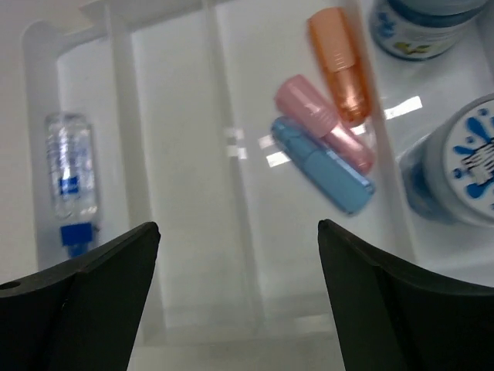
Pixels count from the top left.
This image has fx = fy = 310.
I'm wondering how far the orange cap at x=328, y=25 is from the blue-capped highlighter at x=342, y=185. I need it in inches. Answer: 4.6 in
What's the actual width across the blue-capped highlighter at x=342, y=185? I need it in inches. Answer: 1.0 in
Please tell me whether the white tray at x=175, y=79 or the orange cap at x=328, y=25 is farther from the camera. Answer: the white tray
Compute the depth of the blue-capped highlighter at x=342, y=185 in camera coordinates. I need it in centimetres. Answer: 20.7 cm
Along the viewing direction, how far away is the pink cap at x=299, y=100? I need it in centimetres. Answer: 21.8 cm
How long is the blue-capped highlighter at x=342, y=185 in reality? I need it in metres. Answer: 0.086 m
